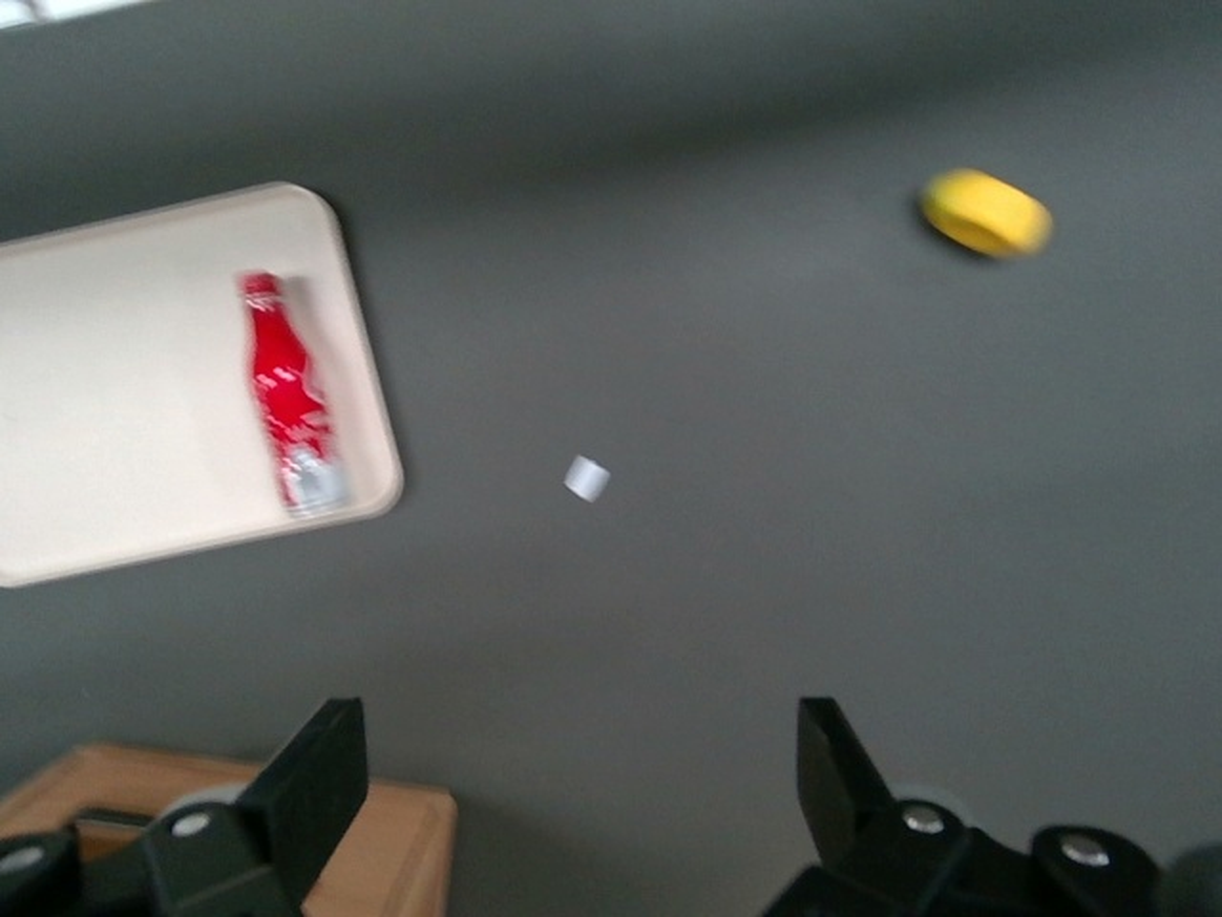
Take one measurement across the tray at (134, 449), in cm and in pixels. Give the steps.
Real span ≈ 27.3 cm
Opposite edges: (139, 216), (205, 546)
Span in the image = √((205 - 139)² + (546 - 216)²) = 337 px
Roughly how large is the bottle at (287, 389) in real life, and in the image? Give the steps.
Real span ≈ 19.7 cm
Opposite edges: (259, 272), (318, 513)
Span in the image = √((318 - 259)² + (513 - 272)²) = 248 px
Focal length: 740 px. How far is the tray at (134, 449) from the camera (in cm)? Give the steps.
Depth = focal length × real span / span in the image = 740 × 27.3 / 337 = 59.9 cm
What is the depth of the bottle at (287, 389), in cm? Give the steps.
Depth = focal length × real span / span in the image = 740 × 19.7 / 248 = 58.8 cm
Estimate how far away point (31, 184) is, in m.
0.57
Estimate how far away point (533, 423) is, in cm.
61.3
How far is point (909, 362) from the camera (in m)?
0.60
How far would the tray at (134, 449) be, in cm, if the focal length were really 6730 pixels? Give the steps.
Depth = focal length × real span / span in the image = 6730 × 27.3 / 337 = 545.2 cm
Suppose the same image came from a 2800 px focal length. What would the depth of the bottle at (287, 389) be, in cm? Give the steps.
Depth = focal length × real span / span in the image = 2800 × 19.7 / 248 = 222.4 cm
